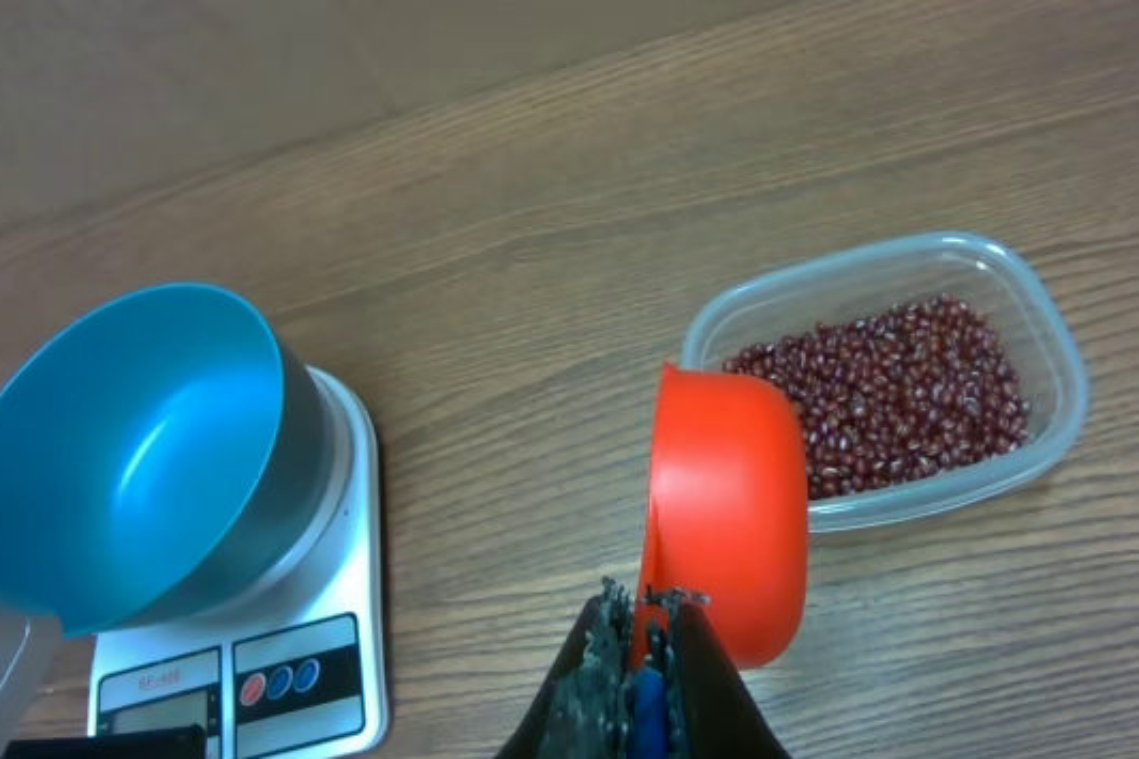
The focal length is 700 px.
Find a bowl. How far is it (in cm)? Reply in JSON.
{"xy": [843, 287], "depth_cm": 32.4}
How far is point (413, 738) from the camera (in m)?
0.331
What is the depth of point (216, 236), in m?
0.506
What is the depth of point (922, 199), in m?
0.409
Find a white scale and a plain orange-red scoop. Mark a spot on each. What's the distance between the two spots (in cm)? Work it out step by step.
White scale: pixel (263, 670), depth ≈ 33.8 cm
Plain orange-red scoop: pixel (727, 452), depth ≈ 11.7 cm
Offset in the image plane ≈ 24.4 cm
Depth offset = 33.8 - 11.7 = 22.1 cm
Distance = √(offset in the image plane² + depth offset²) = √(24.4² + 22.1²) = 32.9 cm
